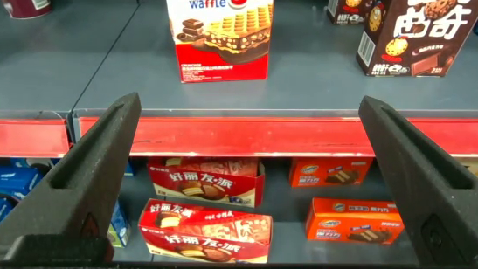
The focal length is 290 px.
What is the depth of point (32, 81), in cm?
33.0
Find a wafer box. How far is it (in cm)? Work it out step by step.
Pixel: (191, 232)
Edges: (139, 224), (269, 243)
Size in the image = sqrt((269 - 139)^2 + (243 - 224)^2) = 131 px
Real size ≈ 23.5 cm
Depth = focal length * real size / size in the image = 290 * 23.5 / 131 = 52.0 cm
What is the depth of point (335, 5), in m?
0.433
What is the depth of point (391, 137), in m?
0.099
